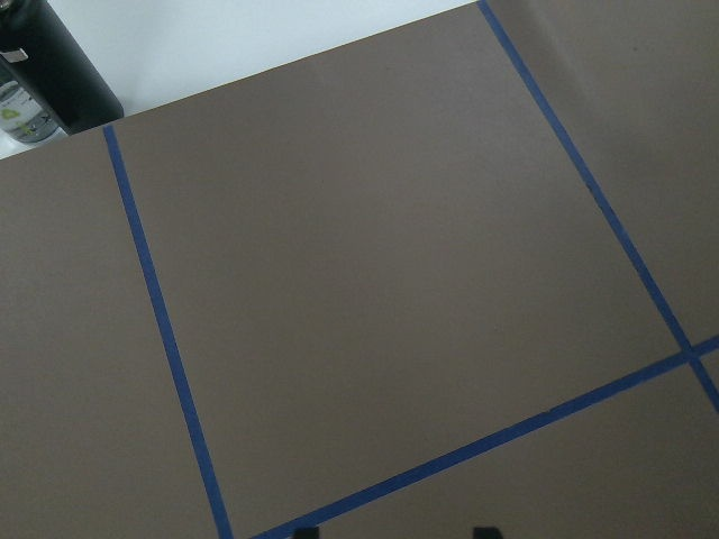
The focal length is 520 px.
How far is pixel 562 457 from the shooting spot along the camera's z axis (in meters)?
0.412

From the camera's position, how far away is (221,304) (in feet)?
1.472

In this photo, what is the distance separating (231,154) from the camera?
0.492 m

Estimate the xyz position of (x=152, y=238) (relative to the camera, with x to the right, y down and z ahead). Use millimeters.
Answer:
(-186, -30, 467)

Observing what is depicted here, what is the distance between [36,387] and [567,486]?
0.433 metres

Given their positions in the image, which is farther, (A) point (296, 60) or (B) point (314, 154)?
(A) point (296, 60)

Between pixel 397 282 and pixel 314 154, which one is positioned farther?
pixel 314 154

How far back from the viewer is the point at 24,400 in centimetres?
42.4

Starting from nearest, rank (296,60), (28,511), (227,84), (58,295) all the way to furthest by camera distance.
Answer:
(28,511) < (58,295) < (227,84) < (296,60)

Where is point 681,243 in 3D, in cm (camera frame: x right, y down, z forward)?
(28.7, -2.6, 46.7)

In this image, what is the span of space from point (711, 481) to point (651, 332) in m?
0.121

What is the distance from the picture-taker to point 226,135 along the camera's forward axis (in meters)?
0.498

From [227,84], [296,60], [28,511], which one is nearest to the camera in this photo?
[28,511]

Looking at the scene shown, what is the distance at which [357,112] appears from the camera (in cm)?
50.7

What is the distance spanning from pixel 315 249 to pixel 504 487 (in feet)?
0.815

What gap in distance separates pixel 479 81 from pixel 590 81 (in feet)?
0.364

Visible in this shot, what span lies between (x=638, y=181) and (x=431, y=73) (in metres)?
0.222

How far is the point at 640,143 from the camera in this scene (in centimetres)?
49.7

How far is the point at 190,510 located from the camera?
1.312 ft

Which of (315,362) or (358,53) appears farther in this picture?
(358,53)

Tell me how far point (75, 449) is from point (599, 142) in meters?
0.532

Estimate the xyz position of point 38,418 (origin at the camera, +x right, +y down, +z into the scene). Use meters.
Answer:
(-0.259, 0.118, 0.420)

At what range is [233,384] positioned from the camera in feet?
1.407
